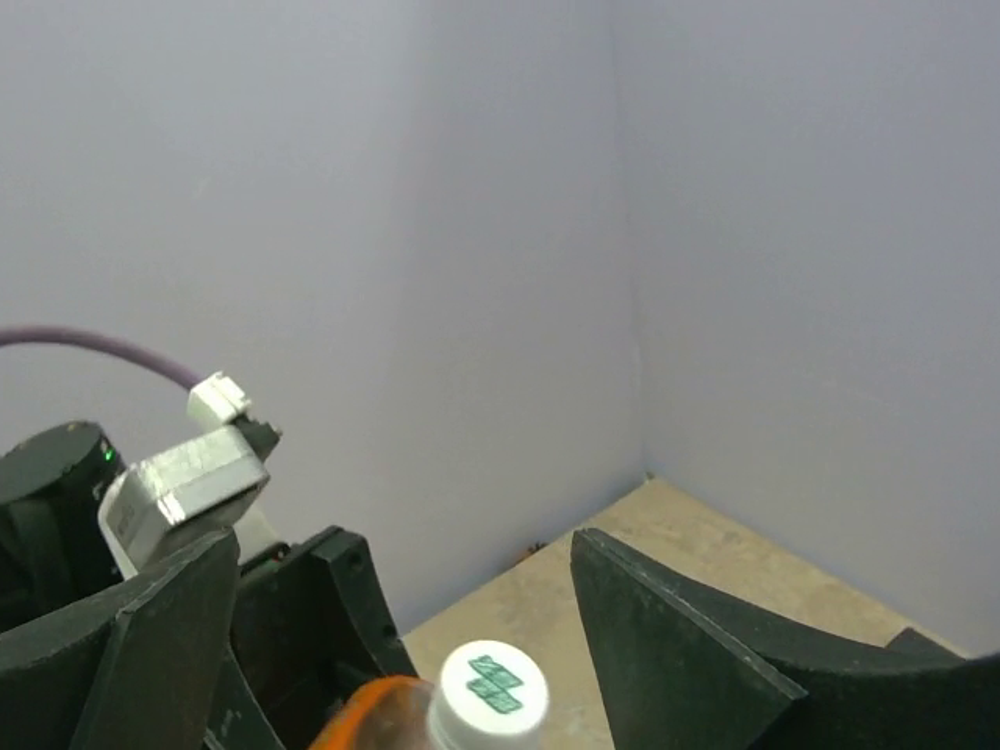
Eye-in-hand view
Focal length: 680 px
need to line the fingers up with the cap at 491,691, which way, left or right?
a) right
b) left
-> a
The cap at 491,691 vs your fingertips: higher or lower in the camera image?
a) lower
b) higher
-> a
